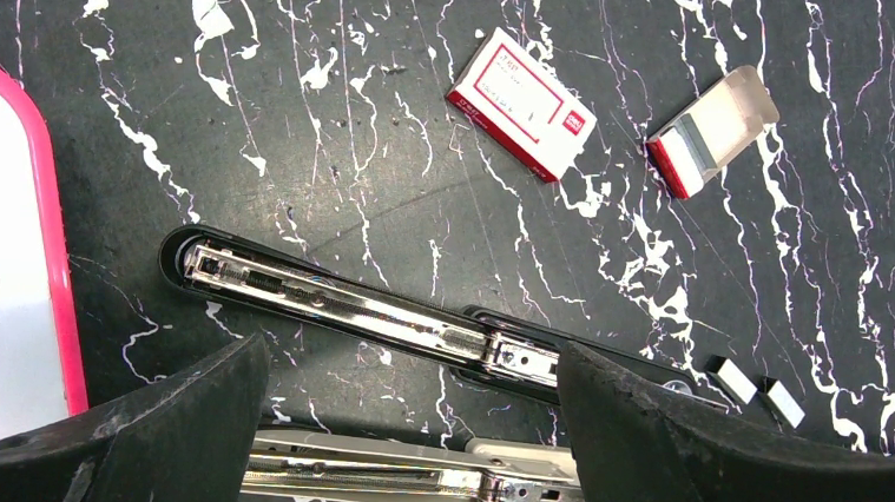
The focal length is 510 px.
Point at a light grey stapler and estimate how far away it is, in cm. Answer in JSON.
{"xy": [397, 471], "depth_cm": 22.7}
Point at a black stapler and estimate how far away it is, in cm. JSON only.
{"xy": [373, 309], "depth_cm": 21.3}
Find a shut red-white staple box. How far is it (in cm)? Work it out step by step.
Pixel: (521, 104)
Edge pixels: (470, 60), (578, 152)
Apparent span = sqrt((578 - 470)**2 + (152 - 60)**2) = 142 px
Real span ~ 6.9 cm
Depth = focal length * real span / apparent span = 510 * 6.9 / 142 = 24.8 cm
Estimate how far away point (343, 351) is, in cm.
23.7
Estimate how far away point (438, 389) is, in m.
0.253
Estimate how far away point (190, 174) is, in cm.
21.2
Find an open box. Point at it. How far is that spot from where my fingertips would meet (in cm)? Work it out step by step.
Where the fingertips would meet: pixel (408, 348), depth ~ 14.9 cm
Open box: pixel (710, 129), depth ~ 27.9 cm
Forward = object depth - fingertip depth = 27.9 - 14.9 = 13.0 cm
Right of the fingertips ~ 16.5 cm
Down from the fingertips ~ -10.5 cm
Straight-line distance = sqrt(forward**2 + right**2 + down**2) = sqrt(13.0**2 + 16.5**2 + (-10.5)**2) = 23.5 cm
